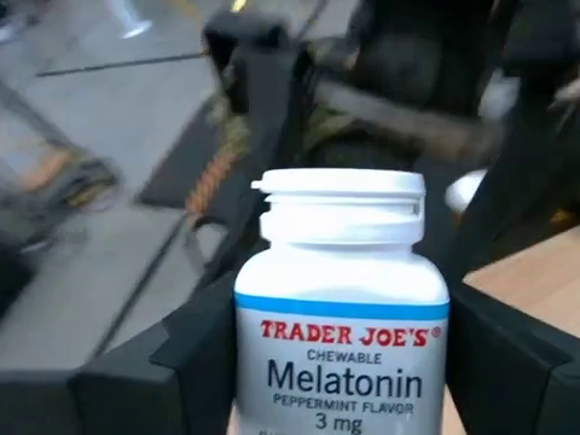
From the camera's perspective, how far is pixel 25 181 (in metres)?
2.48

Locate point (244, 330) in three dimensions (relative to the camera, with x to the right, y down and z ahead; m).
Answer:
(-0.010, 0.024, 0.084)

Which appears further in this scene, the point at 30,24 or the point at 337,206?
the point at 30,24

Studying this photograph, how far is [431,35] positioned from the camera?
15.4cm

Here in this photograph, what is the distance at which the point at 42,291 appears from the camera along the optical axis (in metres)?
2.06

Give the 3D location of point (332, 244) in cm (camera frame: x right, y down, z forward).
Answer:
(0.9, 0.6, 8.2)

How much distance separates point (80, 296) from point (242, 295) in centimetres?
212.5

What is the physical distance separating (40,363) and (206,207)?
1012 millimetres

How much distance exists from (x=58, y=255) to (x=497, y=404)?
98.80 inches

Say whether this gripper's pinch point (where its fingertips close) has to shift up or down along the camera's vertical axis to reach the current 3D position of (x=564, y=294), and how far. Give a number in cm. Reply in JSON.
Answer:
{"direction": "down", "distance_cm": 3.1}

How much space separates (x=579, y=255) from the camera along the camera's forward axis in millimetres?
261

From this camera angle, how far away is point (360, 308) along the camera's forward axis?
0.257ft

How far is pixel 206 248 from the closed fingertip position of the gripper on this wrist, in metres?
1.60

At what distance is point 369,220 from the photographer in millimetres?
81

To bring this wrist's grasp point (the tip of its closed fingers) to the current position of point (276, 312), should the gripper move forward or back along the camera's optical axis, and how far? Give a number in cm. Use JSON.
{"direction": "back", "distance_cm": 2.8}

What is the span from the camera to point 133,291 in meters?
1.80

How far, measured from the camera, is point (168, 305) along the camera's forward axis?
1669 mm

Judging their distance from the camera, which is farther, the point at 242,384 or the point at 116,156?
the point at 116,156

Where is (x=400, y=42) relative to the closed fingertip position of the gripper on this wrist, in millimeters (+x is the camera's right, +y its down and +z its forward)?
(32, -91, 49)

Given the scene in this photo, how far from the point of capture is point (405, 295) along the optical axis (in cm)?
7.9

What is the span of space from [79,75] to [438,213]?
13.703 feet

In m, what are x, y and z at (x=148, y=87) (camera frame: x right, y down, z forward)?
(-1.104, -1.011, 3.074)

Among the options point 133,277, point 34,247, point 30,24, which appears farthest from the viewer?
point 30,24

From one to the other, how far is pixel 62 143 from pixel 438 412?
9.751 feet

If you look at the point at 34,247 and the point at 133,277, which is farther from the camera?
the point at 34,247

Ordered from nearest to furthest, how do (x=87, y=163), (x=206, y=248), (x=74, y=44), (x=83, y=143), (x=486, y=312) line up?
(x=486, y=312) < (x=206, y=248) < (x=87, y=163) < (x=83, y=143) < (x=74, y=44)

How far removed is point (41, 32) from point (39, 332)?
4.55 meters
